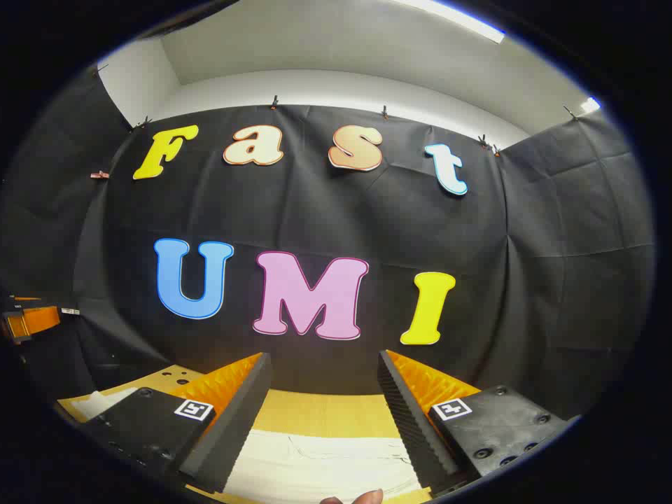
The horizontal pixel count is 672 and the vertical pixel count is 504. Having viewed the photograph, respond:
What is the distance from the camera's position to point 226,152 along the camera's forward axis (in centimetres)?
75.7

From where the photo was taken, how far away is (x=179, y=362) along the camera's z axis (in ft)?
2.077

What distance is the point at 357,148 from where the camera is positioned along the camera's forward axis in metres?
0.812

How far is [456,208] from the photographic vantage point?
0.810m

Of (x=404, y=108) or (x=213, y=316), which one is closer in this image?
(x=213, y=316)

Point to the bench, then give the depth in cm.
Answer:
(321, 412), 59.1 cm

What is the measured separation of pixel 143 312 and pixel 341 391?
0.876 meters

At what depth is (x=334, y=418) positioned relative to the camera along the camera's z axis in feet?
1.820

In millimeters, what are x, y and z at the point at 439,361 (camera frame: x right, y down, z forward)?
(431, 501, 743)

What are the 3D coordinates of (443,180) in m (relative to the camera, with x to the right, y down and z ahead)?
(0.457, -0.344, 0.825)

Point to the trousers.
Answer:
[321, 461]

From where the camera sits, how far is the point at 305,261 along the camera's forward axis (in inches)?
28.50

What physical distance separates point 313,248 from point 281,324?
0.310 m

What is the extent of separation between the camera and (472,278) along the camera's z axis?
78.0 centimetres

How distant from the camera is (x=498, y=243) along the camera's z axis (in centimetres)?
81.4

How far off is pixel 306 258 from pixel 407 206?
16.61 inches

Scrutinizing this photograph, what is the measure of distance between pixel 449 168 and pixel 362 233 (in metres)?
0.557
